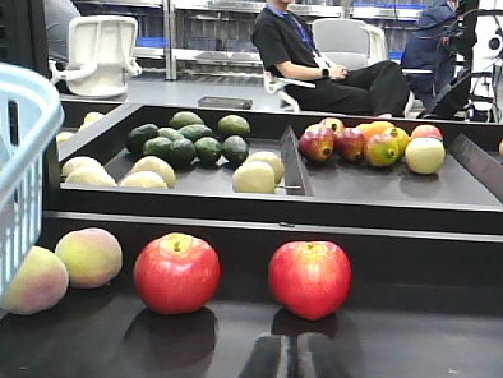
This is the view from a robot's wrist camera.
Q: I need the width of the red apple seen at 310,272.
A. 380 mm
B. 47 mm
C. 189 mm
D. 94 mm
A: D
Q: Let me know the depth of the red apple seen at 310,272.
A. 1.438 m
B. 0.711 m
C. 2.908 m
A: B
